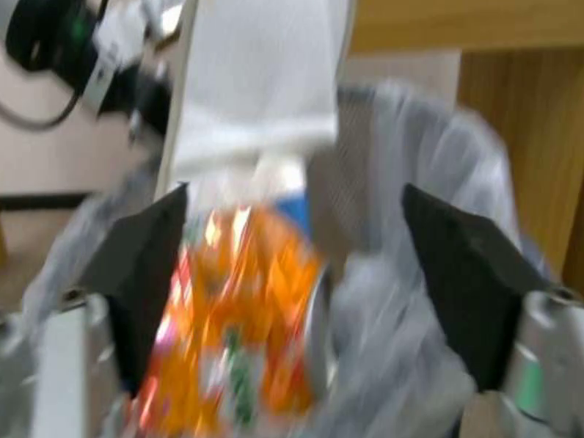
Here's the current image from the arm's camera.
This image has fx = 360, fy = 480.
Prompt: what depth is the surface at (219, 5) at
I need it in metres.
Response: roughly 0.223 m

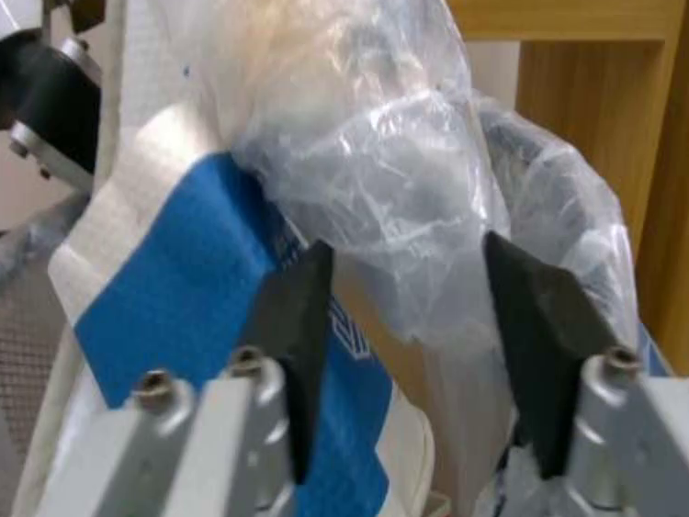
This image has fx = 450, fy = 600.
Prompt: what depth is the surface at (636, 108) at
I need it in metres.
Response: roughly 0.558 m

